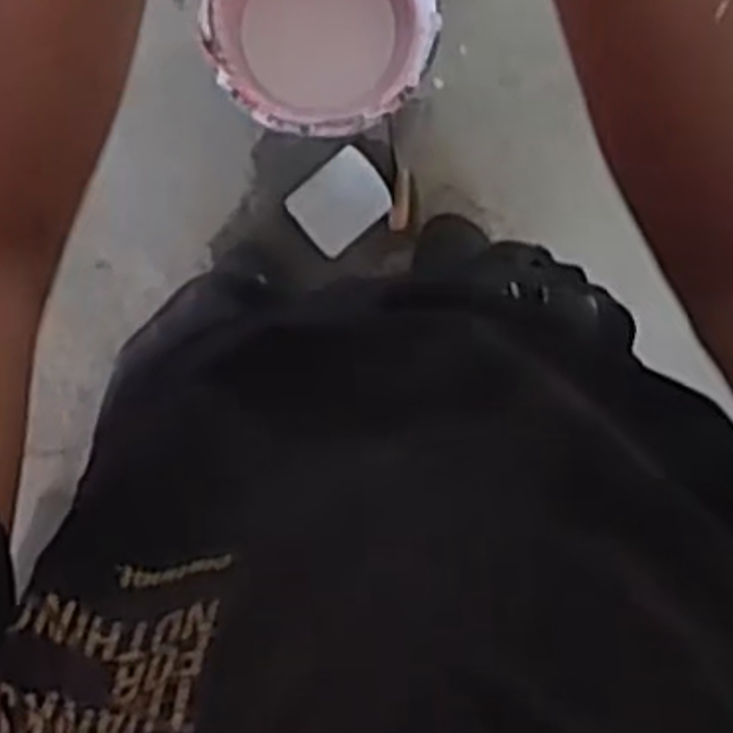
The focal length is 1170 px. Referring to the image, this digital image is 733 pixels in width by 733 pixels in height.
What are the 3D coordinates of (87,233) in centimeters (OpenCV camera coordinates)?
(-37.8, -18.1, 156.9)

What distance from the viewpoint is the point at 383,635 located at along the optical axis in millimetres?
308

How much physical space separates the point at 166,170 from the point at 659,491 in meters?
1.273

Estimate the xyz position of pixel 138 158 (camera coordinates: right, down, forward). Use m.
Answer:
(-0.308, -0.281, 1.554)

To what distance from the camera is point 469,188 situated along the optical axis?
1.574 meters

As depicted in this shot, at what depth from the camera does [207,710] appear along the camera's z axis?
0.953 feet

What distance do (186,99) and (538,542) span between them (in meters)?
1.292

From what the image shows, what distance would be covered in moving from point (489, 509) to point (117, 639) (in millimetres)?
116

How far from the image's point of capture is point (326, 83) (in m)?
1.519

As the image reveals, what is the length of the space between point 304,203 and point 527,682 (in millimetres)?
1326

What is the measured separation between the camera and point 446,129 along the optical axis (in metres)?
1.573

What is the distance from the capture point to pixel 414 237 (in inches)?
62.78

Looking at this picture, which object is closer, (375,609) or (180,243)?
(375,609)

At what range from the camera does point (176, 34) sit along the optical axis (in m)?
1.510

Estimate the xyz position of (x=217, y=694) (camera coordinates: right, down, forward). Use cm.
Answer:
(-3.6, 7.7, 29.4)

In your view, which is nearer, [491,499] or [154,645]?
[154,645]

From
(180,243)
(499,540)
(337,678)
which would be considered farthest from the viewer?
(180,243)

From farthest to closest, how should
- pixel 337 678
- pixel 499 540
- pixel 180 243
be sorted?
pixel 180 243
pixel 499 540
pixel 337 678

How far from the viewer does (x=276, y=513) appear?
1.214 feet

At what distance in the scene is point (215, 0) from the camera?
4.431 ft

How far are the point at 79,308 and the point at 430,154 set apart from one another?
20.67 inches

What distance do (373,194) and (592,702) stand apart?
1.307 meters
